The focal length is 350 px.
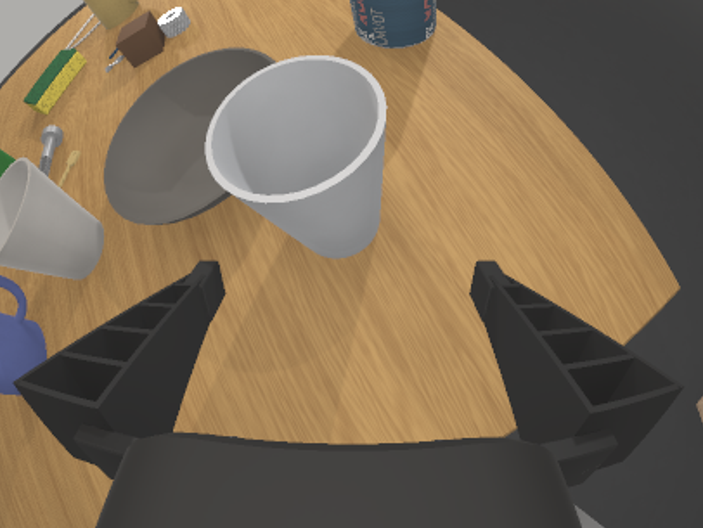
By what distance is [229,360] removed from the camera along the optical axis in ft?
0.69

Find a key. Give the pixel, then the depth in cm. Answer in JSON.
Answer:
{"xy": [70, 163], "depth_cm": 29.7}

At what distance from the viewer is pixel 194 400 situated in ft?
0.68

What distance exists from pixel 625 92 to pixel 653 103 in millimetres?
162

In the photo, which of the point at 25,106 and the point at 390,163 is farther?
the point at 25,106

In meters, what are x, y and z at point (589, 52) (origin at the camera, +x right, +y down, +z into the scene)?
(1.122, -1.000, 1.191)

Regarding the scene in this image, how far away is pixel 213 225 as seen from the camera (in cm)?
24.0

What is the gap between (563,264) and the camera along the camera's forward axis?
0.19 meters

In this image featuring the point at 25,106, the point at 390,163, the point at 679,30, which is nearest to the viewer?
the point at 390,163

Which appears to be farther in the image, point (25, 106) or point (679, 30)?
point (679, 30)

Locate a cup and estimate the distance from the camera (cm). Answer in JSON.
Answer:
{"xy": [305, 148], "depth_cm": 19.1}

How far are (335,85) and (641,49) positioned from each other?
83.29 inches

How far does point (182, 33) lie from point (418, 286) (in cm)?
40.2

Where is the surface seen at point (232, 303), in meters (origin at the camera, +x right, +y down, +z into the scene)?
(-0.077, 0.026, 0.221)

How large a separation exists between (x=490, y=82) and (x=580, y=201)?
0.387 feet

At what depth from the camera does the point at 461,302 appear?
198 millimetres

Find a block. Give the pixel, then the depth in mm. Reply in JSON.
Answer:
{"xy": [141, 40], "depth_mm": 299}

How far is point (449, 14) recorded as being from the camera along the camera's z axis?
135.9 cm

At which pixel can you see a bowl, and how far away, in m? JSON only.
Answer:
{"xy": [174, 139], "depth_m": 0.268}

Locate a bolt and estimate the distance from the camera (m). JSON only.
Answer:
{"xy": [51, 141], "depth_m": 0.298}

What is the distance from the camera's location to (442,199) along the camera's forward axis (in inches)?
8.57

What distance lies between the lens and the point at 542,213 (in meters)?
0.20
